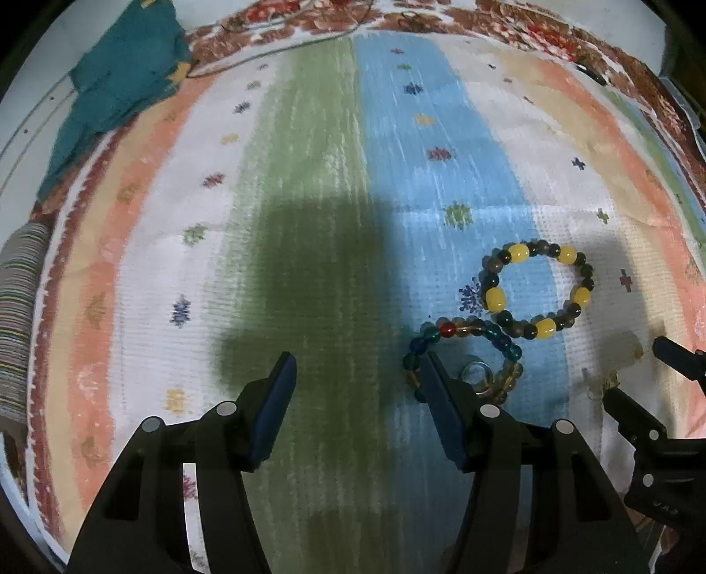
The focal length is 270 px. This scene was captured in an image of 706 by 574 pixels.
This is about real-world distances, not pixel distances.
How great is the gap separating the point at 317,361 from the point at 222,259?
0.09 meters

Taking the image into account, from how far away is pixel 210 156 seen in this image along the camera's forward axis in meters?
0.21

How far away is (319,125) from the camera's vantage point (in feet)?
0.68

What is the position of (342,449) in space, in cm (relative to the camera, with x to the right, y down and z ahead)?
(-0.8, 8.2, 12.3)

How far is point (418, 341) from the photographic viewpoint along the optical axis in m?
0.14

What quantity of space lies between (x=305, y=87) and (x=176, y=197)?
18.2cm

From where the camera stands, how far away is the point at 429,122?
20.2cm

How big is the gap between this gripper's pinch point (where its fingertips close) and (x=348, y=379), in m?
0.01

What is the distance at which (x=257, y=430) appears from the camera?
0.07 m

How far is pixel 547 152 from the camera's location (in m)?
0.18

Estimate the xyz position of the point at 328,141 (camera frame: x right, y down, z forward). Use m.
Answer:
(-0.024, -0.123, 0.200)

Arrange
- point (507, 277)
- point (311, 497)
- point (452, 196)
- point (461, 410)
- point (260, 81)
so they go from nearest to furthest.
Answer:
1. point (461, 410)
2. point (311, 497)
3. point (507, 277)
4. point (452, 196)
5. point (260, 81)

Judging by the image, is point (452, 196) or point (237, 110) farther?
point (237, 110)

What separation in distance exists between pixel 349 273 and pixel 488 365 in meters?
0.10

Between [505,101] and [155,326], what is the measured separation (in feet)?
1.28

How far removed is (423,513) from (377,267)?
145 mm

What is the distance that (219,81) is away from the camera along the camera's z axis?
0.910 ft

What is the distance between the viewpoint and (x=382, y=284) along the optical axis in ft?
0.51

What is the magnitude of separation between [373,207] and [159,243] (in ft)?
0.57

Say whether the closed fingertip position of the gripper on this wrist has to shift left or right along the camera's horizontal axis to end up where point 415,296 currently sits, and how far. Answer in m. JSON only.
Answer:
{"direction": "right", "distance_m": 0.033}

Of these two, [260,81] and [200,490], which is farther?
[260,81]

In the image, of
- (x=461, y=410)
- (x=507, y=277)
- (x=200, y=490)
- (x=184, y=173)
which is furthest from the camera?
(x=184, y=173)

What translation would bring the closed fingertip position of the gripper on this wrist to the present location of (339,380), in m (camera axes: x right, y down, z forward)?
(-0.010, 0.012, 0.006)

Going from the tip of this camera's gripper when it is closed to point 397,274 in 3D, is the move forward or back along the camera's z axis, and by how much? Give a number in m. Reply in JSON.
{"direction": "forward", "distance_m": 0.026}

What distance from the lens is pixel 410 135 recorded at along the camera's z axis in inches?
7.72

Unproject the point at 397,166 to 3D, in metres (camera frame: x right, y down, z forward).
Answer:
(0.029, -0.092, 0.185)
